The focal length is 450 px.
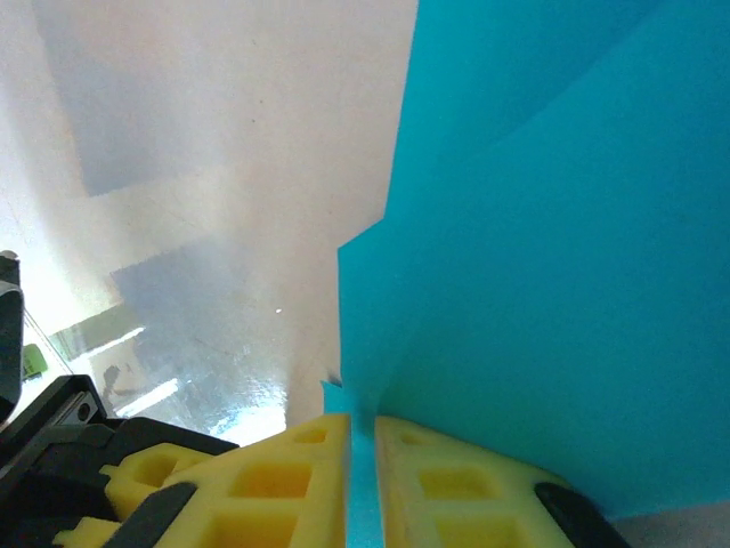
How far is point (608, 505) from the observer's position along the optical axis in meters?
0.06

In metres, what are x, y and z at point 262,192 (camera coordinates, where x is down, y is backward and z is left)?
(-0.016, -0.090, 0.020)

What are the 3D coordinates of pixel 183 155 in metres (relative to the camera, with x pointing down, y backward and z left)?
(-0.028, -0.107, 0.043)

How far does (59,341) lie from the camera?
44.3cm

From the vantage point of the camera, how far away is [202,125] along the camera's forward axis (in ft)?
0.31

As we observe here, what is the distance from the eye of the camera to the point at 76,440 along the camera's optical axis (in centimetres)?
13.1

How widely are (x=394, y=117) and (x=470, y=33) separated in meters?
0.01

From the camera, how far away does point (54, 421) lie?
14.9cm

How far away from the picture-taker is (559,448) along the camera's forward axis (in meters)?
0.06

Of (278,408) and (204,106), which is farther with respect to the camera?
(278,408)

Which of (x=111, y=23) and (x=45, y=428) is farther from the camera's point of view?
(x=45, y=428)

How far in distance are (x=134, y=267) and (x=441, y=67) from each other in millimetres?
153

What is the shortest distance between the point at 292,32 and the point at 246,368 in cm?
9.4

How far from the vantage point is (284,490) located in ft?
0.24

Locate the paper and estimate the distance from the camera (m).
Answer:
(549, 251), 0.054 m

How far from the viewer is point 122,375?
273 millimetres

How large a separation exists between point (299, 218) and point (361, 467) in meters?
0.06
